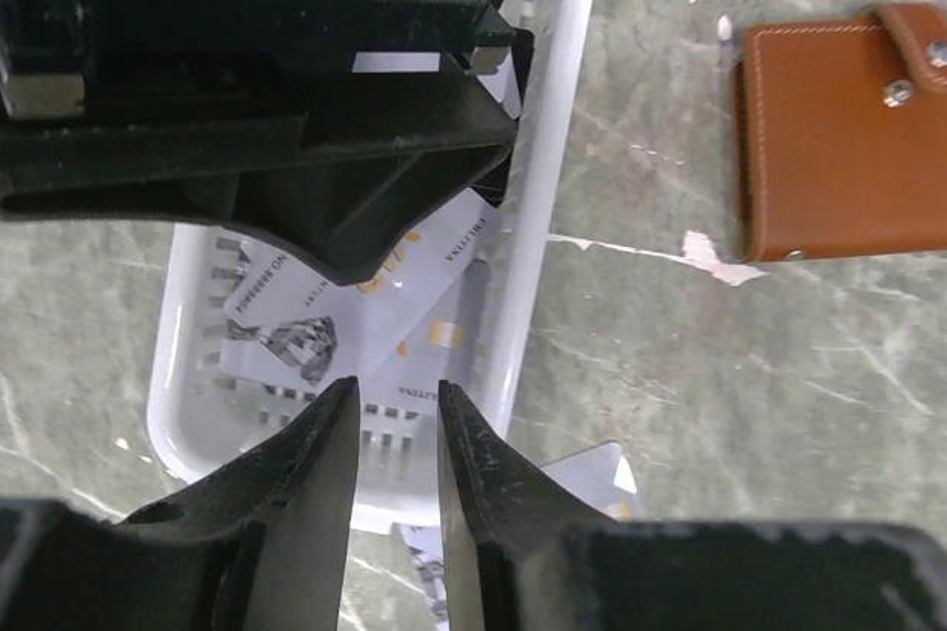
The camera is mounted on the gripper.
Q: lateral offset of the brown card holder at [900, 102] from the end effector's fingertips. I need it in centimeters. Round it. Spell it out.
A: Right seventeen centimetres
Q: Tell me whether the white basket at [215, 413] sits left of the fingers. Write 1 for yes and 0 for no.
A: 1
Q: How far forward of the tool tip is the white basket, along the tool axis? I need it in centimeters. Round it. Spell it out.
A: Four centimetres
